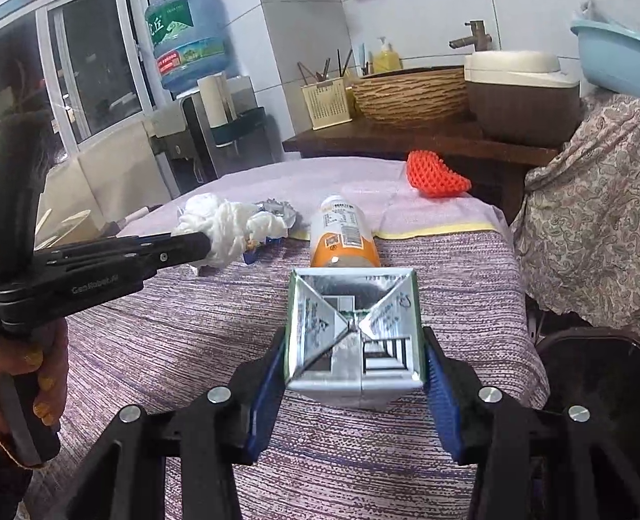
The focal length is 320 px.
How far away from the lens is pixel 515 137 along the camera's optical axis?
0.49 meters

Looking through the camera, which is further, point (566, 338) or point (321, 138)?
point (321, 138)

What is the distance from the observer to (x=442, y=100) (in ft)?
2.05

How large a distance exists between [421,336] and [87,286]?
141 mm

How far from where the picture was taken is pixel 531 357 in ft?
0.64

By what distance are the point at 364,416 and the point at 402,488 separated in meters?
0.06

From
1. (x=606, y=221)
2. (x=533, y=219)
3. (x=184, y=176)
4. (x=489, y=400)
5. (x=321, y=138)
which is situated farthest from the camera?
(x=184, y=176)

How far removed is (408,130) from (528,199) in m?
0.33

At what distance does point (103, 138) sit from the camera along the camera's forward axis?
0.93 m

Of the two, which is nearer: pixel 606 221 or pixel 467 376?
pixel 467 376

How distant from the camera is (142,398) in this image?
241mm

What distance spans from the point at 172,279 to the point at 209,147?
2.244 ft

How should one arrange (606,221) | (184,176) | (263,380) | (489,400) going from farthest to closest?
1. (184,176)
2. (606,221)
3. (263,380)
4. (489,400)

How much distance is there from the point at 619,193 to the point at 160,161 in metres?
1.46

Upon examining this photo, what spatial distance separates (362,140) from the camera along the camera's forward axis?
754mm

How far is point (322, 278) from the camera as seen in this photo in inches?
4.70

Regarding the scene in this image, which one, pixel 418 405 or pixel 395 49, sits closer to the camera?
pixel 418 405

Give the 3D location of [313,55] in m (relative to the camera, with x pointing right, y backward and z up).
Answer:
(-0.043, -0.937, 0.715)

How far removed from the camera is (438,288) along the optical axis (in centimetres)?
26.4

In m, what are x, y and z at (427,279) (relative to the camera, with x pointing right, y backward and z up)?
(0.098, -0.278, -0.019)

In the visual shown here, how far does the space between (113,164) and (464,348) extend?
4.184 feet

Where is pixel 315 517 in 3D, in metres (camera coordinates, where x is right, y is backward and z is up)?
(-0.008, -0.139, -0.152)

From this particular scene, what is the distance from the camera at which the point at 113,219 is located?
102.9 cm
